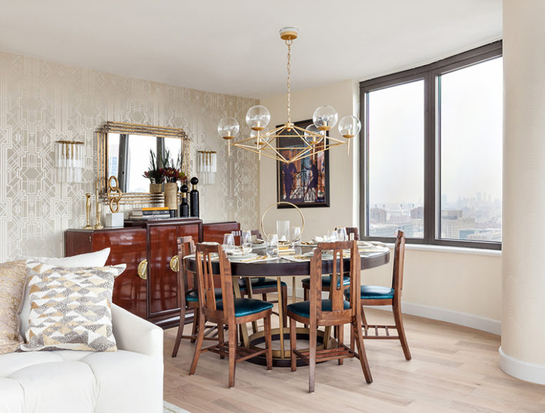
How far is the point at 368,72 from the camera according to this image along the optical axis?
504 cm

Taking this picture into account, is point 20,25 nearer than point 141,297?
Yes

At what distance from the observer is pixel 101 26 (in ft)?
12.0

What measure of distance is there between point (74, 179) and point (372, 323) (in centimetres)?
322

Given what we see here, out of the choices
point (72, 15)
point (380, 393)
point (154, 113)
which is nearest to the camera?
point (380, 393)

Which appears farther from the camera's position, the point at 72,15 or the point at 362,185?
the point at 362,185

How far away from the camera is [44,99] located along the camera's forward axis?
444cm

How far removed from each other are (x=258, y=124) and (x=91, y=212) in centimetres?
234

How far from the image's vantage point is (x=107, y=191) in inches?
189

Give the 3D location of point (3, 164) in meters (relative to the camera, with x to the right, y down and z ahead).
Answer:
(-2.46, -0.39, 4.20)

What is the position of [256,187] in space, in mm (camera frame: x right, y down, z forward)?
(-225, -264, 6355)

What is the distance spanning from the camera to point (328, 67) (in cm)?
481

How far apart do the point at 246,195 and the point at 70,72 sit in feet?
8.59

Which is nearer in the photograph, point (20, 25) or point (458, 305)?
point (20, 25)

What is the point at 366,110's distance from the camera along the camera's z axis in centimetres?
536

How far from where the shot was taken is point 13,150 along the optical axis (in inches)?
167

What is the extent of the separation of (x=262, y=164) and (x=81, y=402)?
4.69 metres

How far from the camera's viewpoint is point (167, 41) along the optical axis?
4012 millimetres

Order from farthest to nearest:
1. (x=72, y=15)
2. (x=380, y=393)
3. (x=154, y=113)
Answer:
1. (x=154, y=113)
2. (x=72, y=15)
3. (x=380, y=393)

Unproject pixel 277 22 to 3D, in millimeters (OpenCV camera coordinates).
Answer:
(39, -1463, 3631)

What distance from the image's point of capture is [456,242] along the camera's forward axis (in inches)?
178

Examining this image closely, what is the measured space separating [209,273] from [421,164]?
2.86m

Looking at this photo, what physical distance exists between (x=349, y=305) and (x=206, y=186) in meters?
3.17
